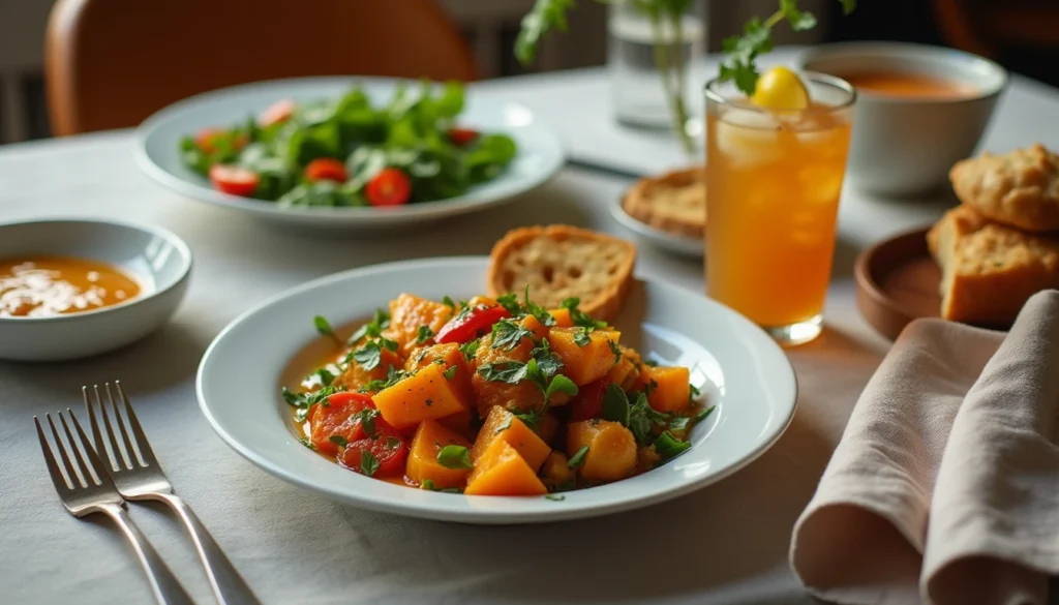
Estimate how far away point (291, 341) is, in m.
0.685
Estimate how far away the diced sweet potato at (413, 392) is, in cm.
62.8
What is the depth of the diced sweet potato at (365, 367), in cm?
68.5
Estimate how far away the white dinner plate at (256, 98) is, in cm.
98.4
